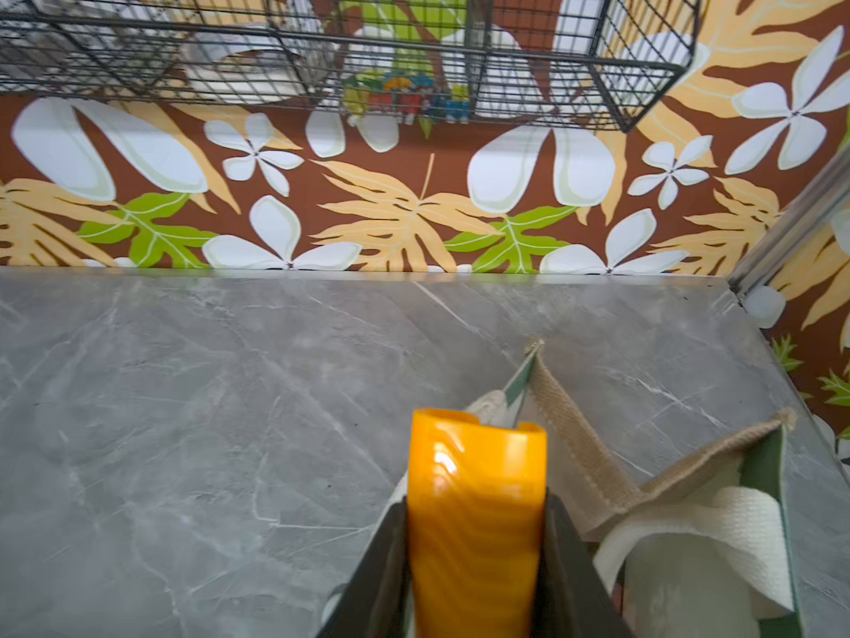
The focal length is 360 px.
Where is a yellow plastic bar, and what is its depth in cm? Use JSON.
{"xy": [476, 484], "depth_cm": 8.1}
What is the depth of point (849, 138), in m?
0.426
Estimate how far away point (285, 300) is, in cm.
49.3
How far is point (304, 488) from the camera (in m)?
0.361
